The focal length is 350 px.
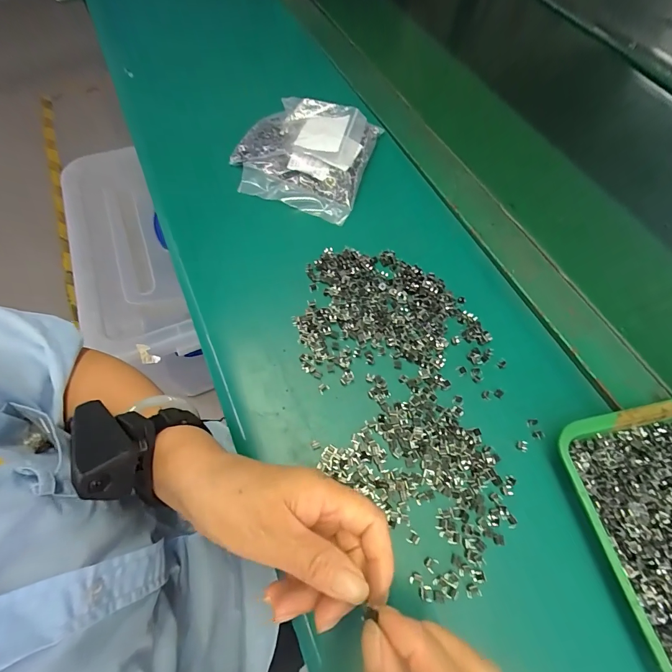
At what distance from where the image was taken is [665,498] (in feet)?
0.825

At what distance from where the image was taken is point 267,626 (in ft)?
1.343

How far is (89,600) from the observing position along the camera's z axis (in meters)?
0.190

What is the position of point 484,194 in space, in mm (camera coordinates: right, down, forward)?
(169, -162, 396)

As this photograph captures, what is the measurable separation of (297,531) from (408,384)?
0.154 meters

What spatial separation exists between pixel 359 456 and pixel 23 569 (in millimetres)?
200

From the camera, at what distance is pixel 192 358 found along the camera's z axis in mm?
763

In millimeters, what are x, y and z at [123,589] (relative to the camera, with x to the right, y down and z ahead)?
(-131, 156, 214)

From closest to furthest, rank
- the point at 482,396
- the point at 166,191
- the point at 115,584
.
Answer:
1. the point at 115,584
2. the point at 482,396
3. the point at 166,191

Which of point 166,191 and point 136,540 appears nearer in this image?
point 136,540

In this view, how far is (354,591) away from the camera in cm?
17.9

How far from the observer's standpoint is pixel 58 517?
0.197 m

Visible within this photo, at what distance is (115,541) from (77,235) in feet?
3.533

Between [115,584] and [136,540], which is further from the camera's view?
[136,540]

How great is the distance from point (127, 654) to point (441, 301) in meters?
0.340

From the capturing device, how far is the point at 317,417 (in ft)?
0.932

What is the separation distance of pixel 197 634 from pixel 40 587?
22.1 centimetres

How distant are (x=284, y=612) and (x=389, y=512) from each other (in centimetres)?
9.3

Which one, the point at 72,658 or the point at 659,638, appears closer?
the point at 72,658

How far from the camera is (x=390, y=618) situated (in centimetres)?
16.8

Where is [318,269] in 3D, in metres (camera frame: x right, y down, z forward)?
(-0.018, -0.067, 0.347)

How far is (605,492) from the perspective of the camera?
0.258m

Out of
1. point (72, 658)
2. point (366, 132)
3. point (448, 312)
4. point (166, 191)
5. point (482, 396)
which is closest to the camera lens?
point (72, 658)
